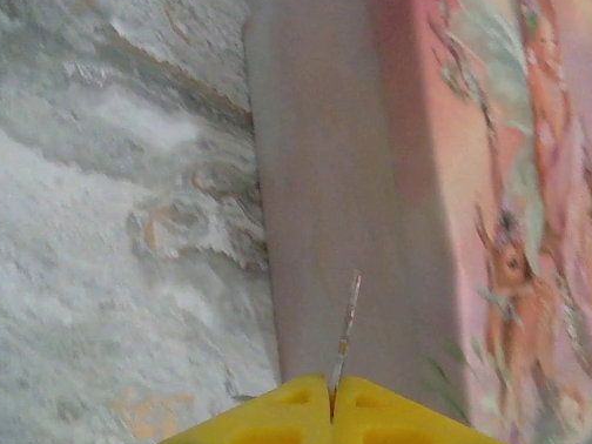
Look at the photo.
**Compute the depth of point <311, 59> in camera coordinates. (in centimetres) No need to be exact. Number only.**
15

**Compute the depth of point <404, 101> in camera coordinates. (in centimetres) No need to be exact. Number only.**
12

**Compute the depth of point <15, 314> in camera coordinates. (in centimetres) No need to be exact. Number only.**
13

